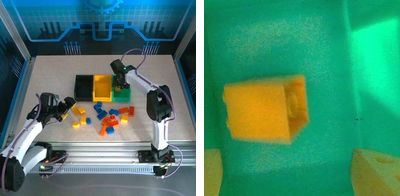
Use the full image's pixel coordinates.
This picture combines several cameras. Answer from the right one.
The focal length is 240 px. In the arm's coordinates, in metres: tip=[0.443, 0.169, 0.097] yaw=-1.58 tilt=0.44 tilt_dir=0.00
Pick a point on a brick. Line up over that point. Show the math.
Brick: at (264, 110)
Where the gripper would land: (286, 143)
Offset right in the image ≈ -0.010 m
Offset up in the image ≈ 0.016 m
Image right, in the arm's axes = (cos(yaw), sin(yaw)) = (cos(-1.58), sin(-1.58)) = (-0.009, -1.000)
Image up, in the arm's axes = (-sin(yaw), cos(yaw)) = (1.000, -0.009)
Move = offset right × image right + offset up × image up = -0.010 × (-0.009, -1.000) + 0.016 × (1.000, -0.009) = (0.016, 0.010) m
New position = tip + move = (0.443, 0.169) + (0.016, 0.010) = (0.459, 0.179) m
Length of the move = √(0.016² + 0.010²) = 0.019 m
Lined up to begin with (within 0.02 m)? 0.019 < 0.02, so yes
